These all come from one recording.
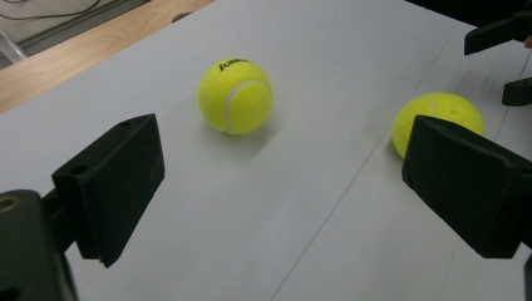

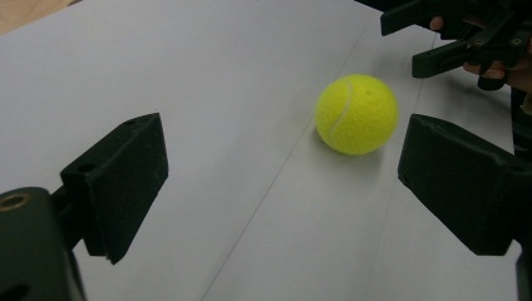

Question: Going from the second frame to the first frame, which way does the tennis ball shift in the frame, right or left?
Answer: left

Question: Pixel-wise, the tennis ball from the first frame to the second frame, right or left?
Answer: right

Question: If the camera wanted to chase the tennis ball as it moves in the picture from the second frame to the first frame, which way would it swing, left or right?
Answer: left

